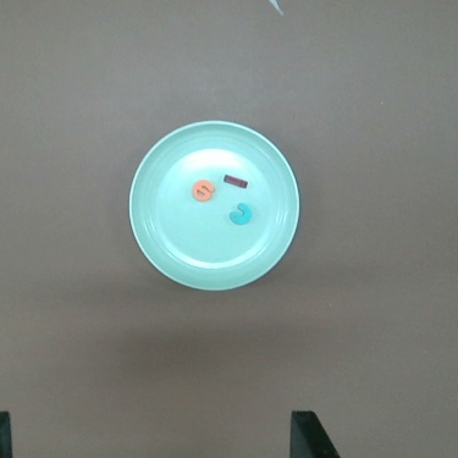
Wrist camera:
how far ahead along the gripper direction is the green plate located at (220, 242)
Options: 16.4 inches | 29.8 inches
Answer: 16.4 inches
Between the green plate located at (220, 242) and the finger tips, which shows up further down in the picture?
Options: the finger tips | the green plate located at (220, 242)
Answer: the finger tips
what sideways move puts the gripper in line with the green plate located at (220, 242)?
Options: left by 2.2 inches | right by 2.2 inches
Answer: right by 2.2 inches
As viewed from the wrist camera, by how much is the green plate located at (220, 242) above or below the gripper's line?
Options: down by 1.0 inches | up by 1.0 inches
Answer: up by 1.0 inches
